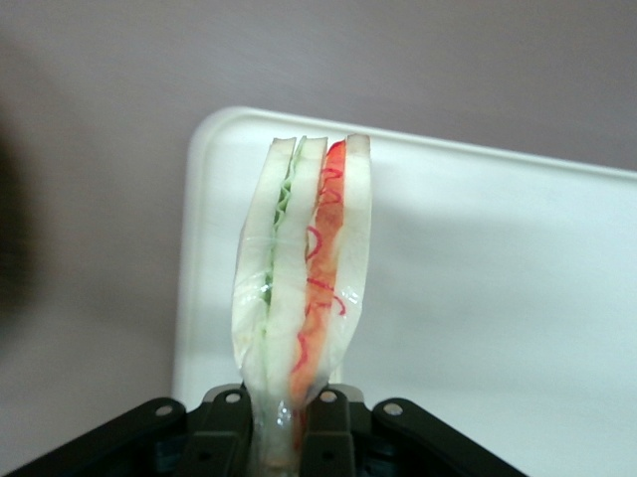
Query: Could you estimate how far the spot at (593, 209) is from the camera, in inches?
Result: 9.9 in, roughly.
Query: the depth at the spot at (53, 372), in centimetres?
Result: Maybe 29.6 cm.
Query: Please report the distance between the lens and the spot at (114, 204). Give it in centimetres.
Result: I'd estimate 26.3 cm.
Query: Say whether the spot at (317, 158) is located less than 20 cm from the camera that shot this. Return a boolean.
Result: true
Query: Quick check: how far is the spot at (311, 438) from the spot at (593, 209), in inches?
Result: Just about 9.9 in.
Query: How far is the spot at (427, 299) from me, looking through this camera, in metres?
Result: The spot at (427, 299) sits about 0.271 m away.
